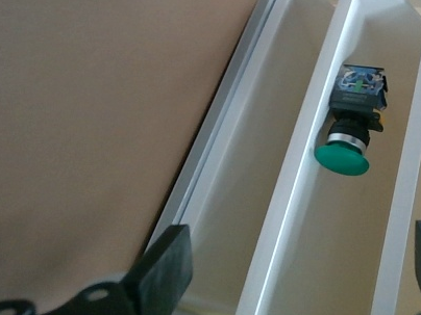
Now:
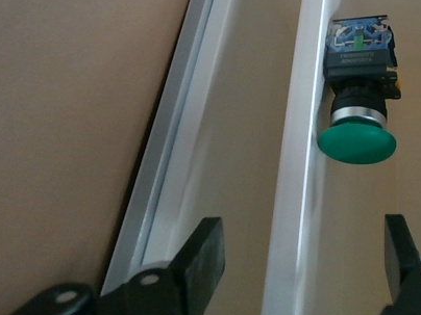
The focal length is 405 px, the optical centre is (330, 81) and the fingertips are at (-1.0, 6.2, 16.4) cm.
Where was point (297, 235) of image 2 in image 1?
[281, 221]
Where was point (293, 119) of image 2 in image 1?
[296, 136]
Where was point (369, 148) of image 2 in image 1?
[348, 165]
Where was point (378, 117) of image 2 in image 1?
[360, 145]
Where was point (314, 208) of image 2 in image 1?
[303, 200]
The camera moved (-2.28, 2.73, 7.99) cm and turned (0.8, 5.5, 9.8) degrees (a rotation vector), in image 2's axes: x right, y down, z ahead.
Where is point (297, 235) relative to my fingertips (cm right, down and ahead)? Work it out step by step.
In image 1: (281, 221)
Lens distortion: small
With the camera's turn undone = (281, 221) rotated by (-0.8, -5.5, -9.8) degrees = (267, 239)
Disparity in x = 267 - 297 = -30 px
Pixels from centre = 267 - 330 = -63 px
Depth = (focal length * move right - pixels from centre * move ahead) / disparity = (405 * (-2.28) - (-63) * 7.99) / (-30) = (-923.4 - (-503.37)) / (-30) = -420.03 / (-30) = 14.0 cm
Right of the camera = (x - centre x) * depth / focal length = (297 - 330) * 14.0 / 405 = -1.1 cm
Down from the camera = (y - centre y) * depth / focal length = (235 - 81) * 14.0 / 405 = 5.3 cm
Offset = (right, down, depth) - fingertips = (-1.1, 5.3, 14.0) - (-1.0, 6.2, 16.4) = (-0.1, -0.9, -2.4) cm
Between the fingers? maybe
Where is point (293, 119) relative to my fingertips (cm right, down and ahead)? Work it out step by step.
In image 1: (296, 136)
Lens distortion: small
With the camera's turn undone = (296, 136) rotated by (-0.8, -5.5, -9.8) degrees = (267, 151)
Disparity in y = 151 - 119 = 32 px
Pixels from centre = 151 - 81 = 70 px
Depth = (focal length * move down - pixels from centre * move ahead) / disparity = (405 * 2.73 - 70 * 7.99) / 32 = (1105.65 - 559.3) / 32 = 546.35 / 32 = 17.1 cm
Right of the camera = (x - centre x) * depth / focal length = (293 - 330) * 17.1 / 405 = -1.6 cm
Down from the camera = (y - centre y) * depth / focal length = (119 - 81) * 17.1 / 405 = 1.6 cm
Offset = (right, down, depth) - fingertips = (-1.6, 1.6, 17.1) - (-1.0, 6.2, 16.4) = (-0.6, -4.6, 0.7) cm
Between the fingers? no
